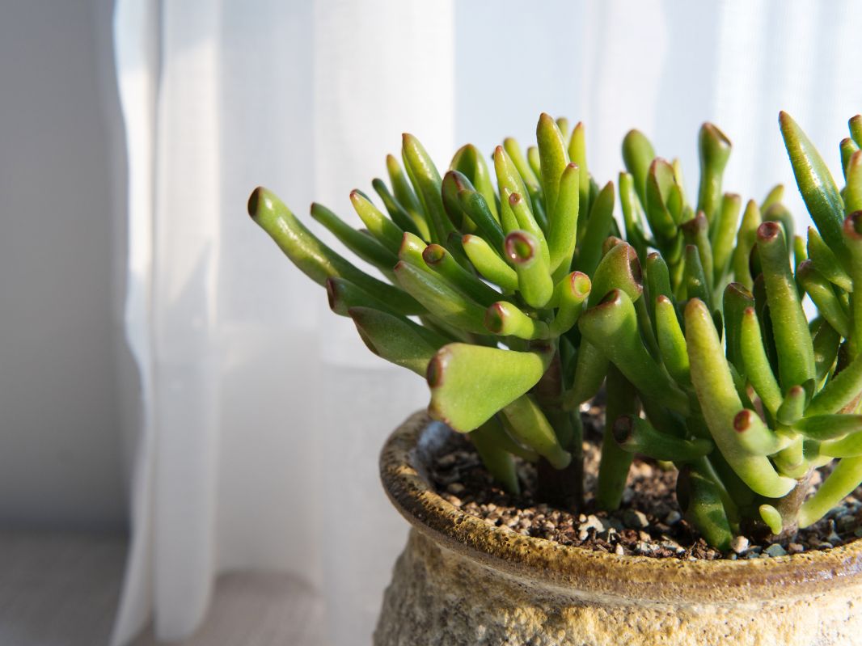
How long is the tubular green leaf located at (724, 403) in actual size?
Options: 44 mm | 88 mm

44 mm

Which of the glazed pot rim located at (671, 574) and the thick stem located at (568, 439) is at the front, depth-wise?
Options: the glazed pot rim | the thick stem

the glazed pot rim

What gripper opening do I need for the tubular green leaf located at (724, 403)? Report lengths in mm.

8 mm

